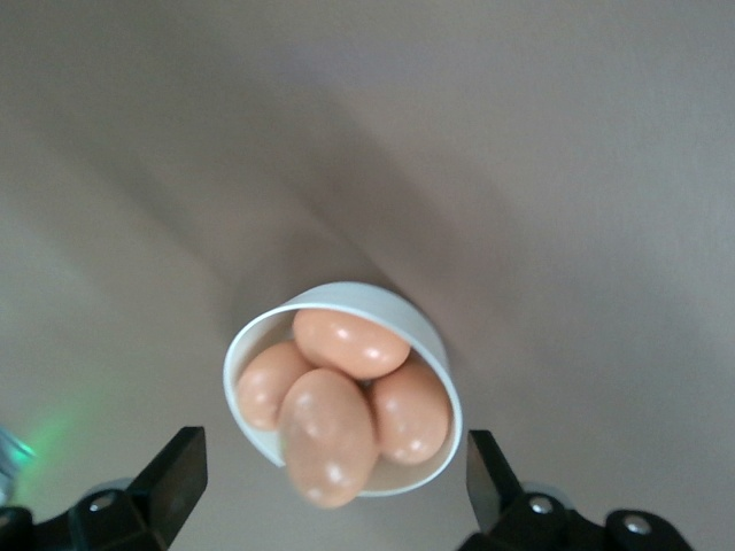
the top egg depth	7.6 inches
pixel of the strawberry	strawberry not visible
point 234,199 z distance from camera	9.1 inches
